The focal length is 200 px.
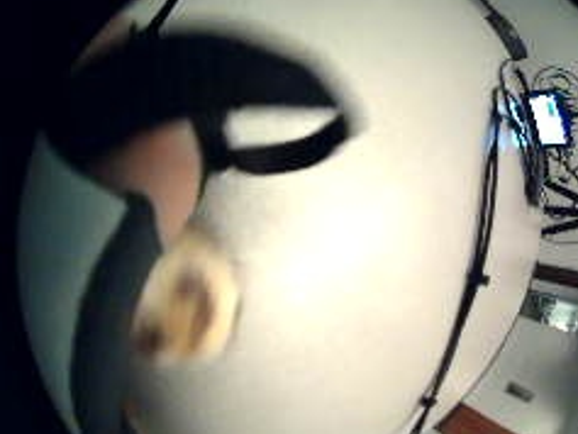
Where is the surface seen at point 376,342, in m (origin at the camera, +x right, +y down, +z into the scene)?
(0.039, 0.059, 0.074)

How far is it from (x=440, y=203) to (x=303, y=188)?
66 mm

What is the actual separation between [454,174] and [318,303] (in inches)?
3.63

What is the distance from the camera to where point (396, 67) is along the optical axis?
0.229 feet

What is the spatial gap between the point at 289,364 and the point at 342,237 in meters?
0.059

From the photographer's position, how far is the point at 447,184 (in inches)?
2.98

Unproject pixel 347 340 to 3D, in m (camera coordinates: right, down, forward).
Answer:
(0.023, 0.053, 0.072)

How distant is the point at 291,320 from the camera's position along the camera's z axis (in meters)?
0.069

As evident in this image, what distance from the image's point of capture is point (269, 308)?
68mm

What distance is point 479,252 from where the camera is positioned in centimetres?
7.8

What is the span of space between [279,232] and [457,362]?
17.3 centimetres

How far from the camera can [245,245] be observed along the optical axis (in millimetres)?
66

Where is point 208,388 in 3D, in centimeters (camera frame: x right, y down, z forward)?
(-4.3, 7.6, 6.5)

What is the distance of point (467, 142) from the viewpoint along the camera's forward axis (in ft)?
0.251

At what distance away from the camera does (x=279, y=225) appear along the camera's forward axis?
67 millimetres

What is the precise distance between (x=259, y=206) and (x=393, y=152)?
0.057 metres

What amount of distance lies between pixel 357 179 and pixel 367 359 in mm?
83

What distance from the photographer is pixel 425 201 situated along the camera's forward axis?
74 mm
